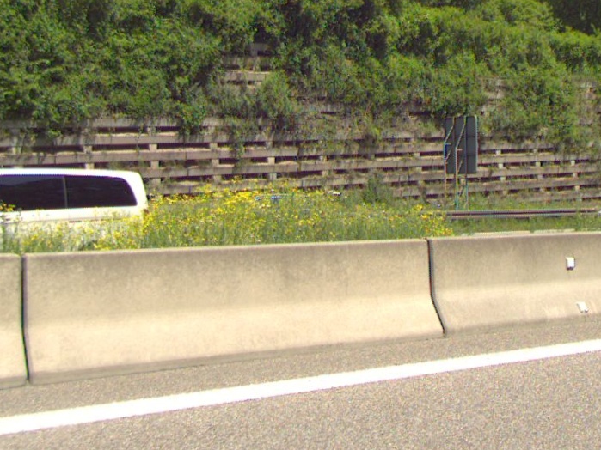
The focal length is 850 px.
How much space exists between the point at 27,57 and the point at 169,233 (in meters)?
23.7

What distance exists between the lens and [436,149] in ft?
122

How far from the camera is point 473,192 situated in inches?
1398

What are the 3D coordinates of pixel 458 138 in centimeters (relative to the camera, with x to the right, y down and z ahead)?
(646, -341, 3450)

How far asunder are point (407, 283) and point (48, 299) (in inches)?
121

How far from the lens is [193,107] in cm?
3095

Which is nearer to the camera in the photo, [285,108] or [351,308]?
[351,308]

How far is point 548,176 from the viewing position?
133 feet

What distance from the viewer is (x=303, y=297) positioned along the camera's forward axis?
690 cm

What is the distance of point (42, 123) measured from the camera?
1117 inches

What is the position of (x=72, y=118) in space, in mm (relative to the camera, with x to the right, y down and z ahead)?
(-7862, -3531, 28955)

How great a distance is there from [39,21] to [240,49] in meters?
7.89

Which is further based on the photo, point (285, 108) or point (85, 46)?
point (285, 108)

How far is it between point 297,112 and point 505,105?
38.8 ft

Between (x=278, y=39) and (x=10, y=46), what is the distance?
10.5 m

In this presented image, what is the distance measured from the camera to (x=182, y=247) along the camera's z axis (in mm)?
6397

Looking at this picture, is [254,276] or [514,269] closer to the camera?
[254,276]

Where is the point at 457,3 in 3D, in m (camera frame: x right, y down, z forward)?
(7.37, -9.97, 39.11)

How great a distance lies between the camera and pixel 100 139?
97.3 feet

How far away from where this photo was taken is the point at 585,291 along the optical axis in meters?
8.45

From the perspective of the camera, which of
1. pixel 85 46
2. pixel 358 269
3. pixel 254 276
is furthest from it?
pixel 85 46

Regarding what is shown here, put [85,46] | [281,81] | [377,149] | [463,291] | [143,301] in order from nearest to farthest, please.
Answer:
[143,301]
[463,291]
[85,46]
[281,81]
[377,149]

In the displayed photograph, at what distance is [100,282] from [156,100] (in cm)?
2535
